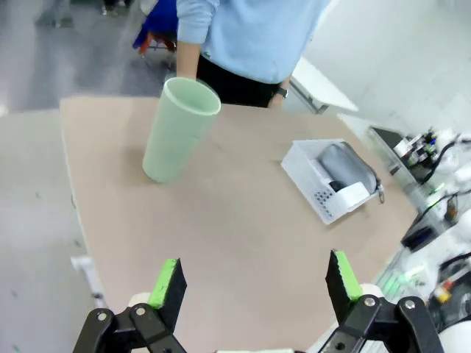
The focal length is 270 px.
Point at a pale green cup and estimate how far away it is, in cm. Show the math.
Pixel: (174, 145)
Edge pixels: (153, 123), (200, 138)
Span in pixels = sqrt((200 - 153)^2 + (138 - 123)^2) = 49 px
Actual span: about 7.3 cm
Distance from the camera = focal length * actual span / span in pixels = 270 * 7.3 / 49 = 40.2 cm
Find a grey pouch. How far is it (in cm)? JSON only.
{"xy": [346, 167], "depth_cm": 72.0}
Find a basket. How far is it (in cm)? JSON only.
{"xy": [299, 163], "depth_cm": 61.4}
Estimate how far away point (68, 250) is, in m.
1.01
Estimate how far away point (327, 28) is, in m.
2.06
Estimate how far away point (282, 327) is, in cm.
36.9
